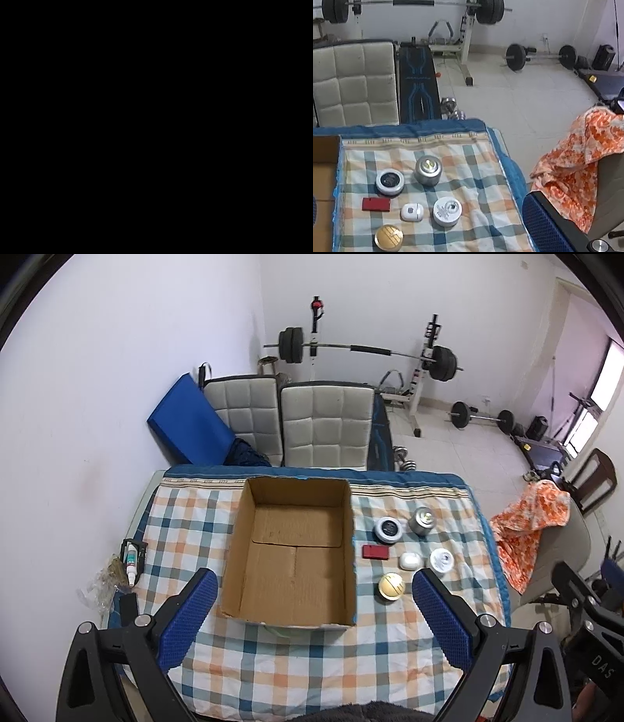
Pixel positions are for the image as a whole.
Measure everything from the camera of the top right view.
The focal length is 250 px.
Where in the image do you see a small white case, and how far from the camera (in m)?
[412, 212], 0.564 m

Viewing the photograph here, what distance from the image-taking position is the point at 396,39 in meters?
2.252

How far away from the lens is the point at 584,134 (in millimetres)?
963

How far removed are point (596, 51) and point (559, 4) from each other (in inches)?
38.10

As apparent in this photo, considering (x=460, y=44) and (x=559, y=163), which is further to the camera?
(x=460, y=44)

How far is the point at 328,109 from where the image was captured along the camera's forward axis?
1014mm

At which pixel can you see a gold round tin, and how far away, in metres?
[388, 237], 0.496 metres

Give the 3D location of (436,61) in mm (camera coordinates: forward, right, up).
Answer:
(2409, -310, 647)

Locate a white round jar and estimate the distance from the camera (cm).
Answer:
(447, 211), 56.9 cm

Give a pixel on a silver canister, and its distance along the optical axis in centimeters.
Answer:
(428,170), 62.7 centimeters

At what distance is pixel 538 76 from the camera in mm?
2616

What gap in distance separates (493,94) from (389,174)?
5.594 feet

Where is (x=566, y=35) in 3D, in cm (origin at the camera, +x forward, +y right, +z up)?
(275.8, 126.1, 108.7)

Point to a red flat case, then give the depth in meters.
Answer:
(376, 204), 0.564 meters

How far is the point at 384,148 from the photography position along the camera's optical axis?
68.9cm

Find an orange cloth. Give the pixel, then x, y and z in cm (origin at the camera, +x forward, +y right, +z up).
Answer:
(581, 158), at (97.6, 49.2, -13.6)

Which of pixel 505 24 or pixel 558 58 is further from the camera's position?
pixel 558 58

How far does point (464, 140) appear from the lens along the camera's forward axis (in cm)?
74.3

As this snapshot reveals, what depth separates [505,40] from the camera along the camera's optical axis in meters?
2.670

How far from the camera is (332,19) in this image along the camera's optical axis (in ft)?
5.288

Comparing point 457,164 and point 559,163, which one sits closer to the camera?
point 457,164

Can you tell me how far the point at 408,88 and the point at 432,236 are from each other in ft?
4.671

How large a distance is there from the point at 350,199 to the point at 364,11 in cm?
196.3
